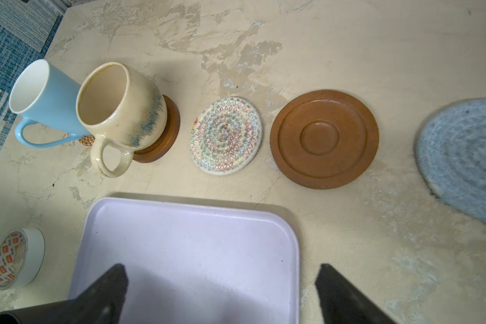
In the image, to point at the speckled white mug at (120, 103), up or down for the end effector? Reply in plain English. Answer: It has to go up to point at the speckled white mug.
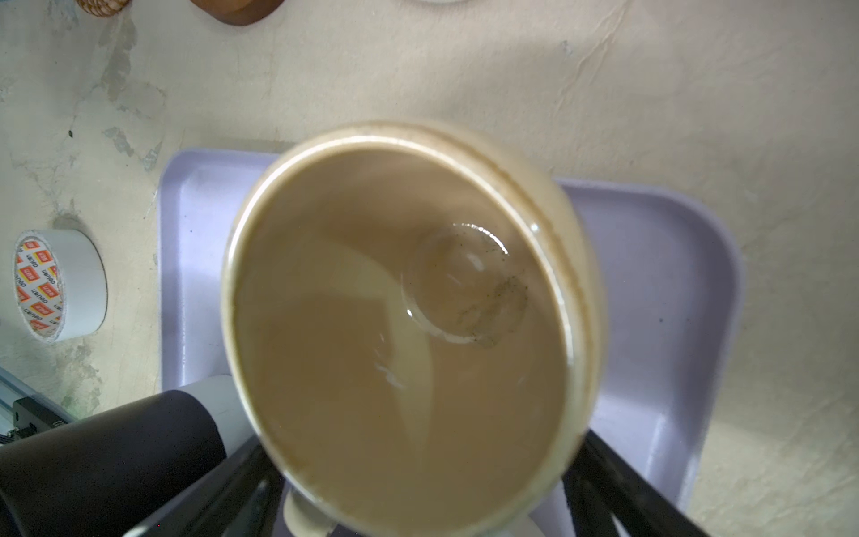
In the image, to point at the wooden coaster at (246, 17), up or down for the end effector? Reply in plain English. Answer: It has to go up to point at the wooden coaster at (246, 17).
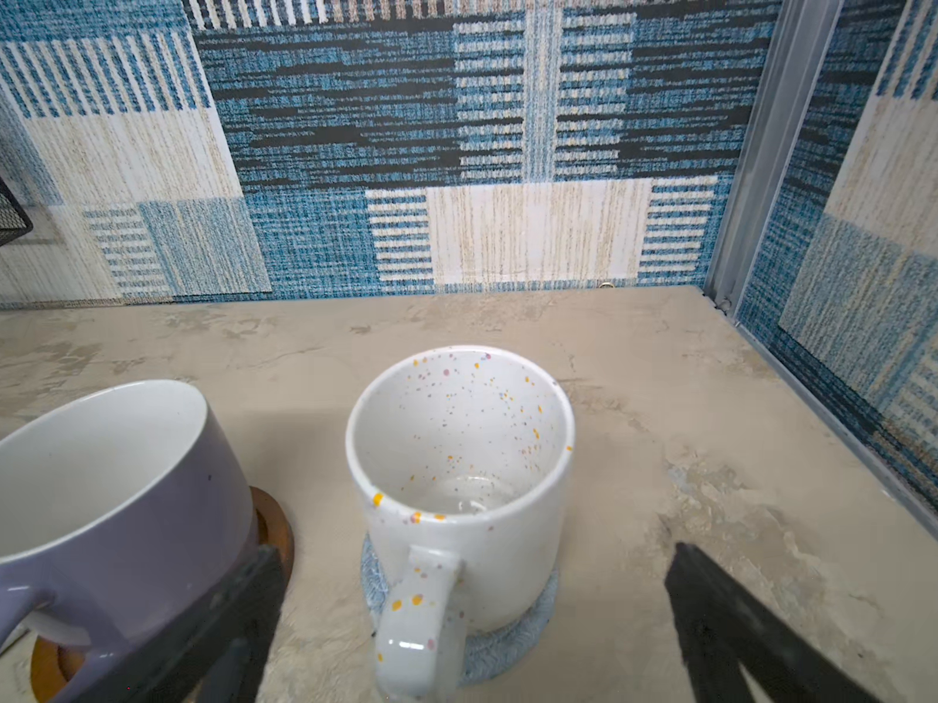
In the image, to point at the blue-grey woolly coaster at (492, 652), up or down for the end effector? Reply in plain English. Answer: It has to go down to point at the blue-grey woolly coaster at (492, 652).
